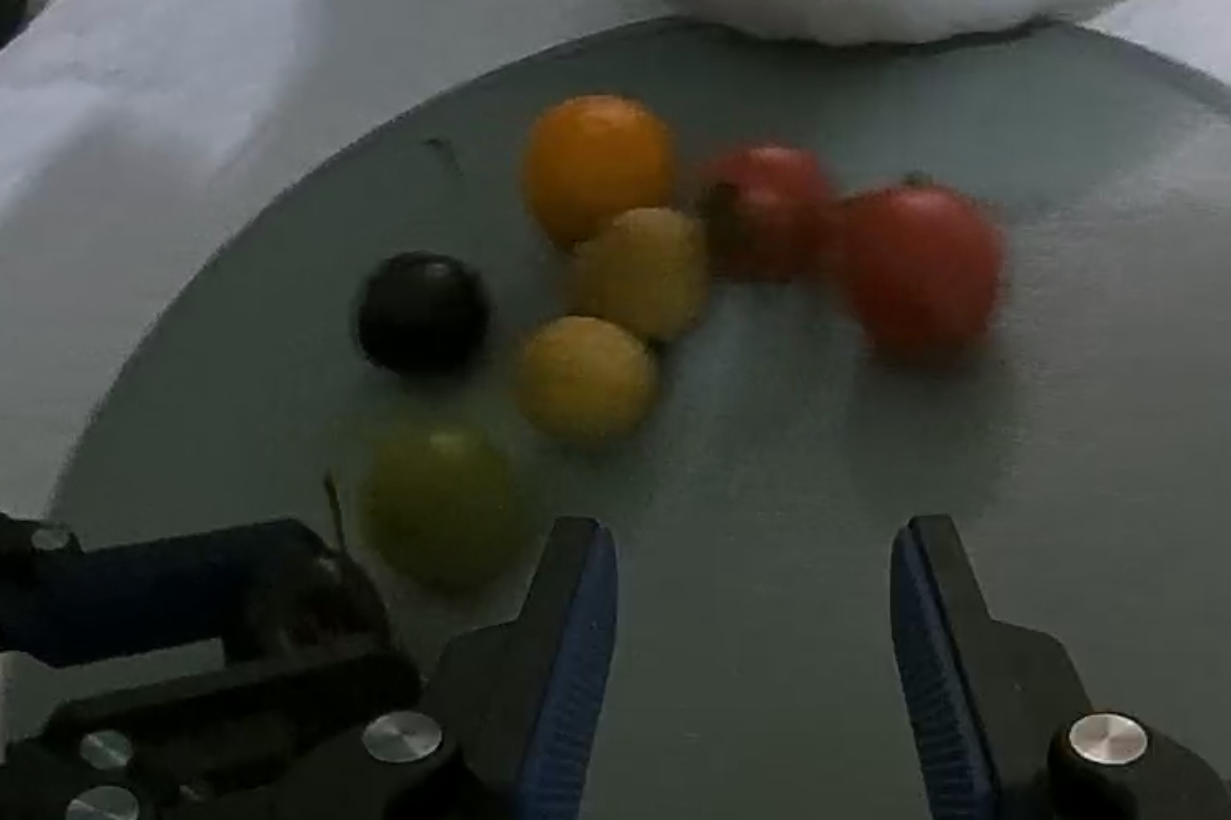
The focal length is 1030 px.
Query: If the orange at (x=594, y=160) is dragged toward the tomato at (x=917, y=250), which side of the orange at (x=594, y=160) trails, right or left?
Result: left
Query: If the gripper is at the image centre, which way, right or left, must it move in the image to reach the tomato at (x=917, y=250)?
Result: right
